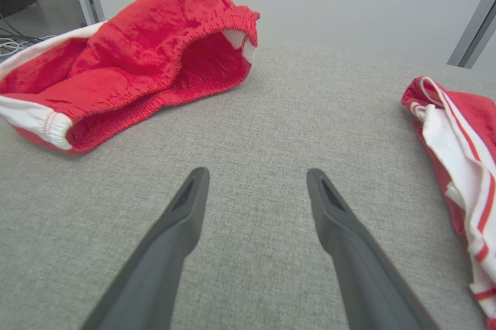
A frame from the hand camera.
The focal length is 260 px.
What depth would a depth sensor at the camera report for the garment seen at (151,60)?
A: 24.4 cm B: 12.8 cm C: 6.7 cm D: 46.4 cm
A
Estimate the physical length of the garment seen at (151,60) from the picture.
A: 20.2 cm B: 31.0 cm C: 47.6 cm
A
